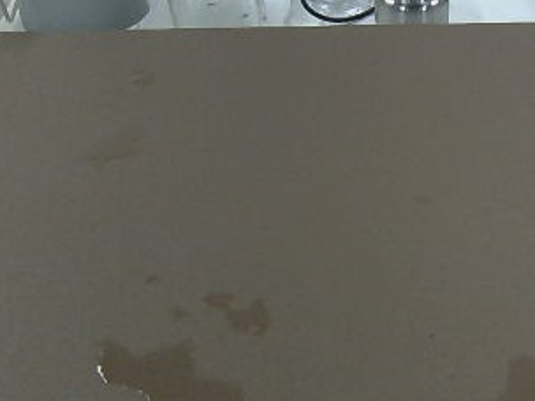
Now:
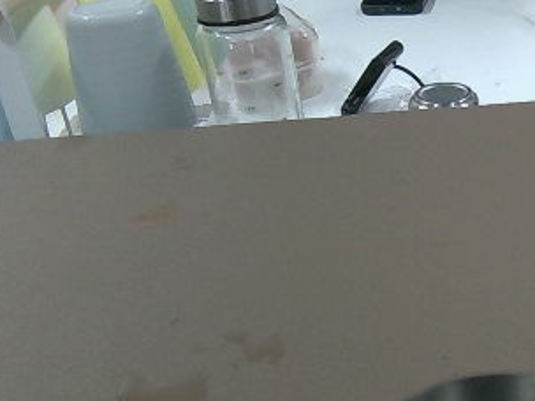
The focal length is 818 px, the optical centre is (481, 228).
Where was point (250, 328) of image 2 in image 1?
[232, 290]
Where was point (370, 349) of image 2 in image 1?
[356, 321]
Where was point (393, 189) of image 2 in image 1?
[370, 126]
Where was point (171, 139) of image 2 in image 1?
[126, 45]
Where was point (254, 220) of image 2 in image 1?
[226, 157]
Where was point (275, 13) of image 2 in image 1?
out of view
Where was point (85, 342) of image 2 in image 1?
[58, 299]
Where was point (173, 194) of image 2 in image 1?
[135, 117]
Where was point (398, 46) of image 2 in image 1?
out of view
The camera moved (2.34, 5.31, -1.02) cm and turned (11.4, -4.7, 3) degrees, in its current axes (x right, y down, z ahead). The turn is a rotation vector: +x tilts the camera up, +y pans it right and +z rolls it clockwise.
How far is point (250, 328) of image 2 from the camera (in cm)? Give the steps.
Same point in image 1: (232, 290)
Lens distortion: small
Without the rotation = (232, 290) rotated by (-11.4, 4.7, -3) degrees = (304, 467)
Parallax in y = 467 − 328 = 139 px
Pixels from centre = 467 − 228 = 239 px
Depth = (focal length × move down − pixels from centre × move ahead) ÷ parallax = (818 × 5.31 − 239 × (-1.02)) ÷ 139 = (4343.58 − (-243.78)) ÷ 139 = 4587.36 ÷ 139 = 33.0 cm
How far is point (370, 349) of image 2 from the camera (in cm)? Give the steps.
Same point in image 1: (356, 321)
Lens distortion: small
Without the rotation = (356, 321) rotated by (-11.4, 4.7, -3) degrees = (430, 495)
Parallax in y = 495 − 349 = 146 px
Pixels from centre = 495 − 228 = 267 px
Depth = (focal length × move down − pixels from centre × move ahead) ÷ parallax = (818 × 5.31 − 267 × (-1.02)) ÷ 146 = (4343.58 − (-272.34)) ÷ 146 = 4615.92 ÷ 146 = 31.6 cm
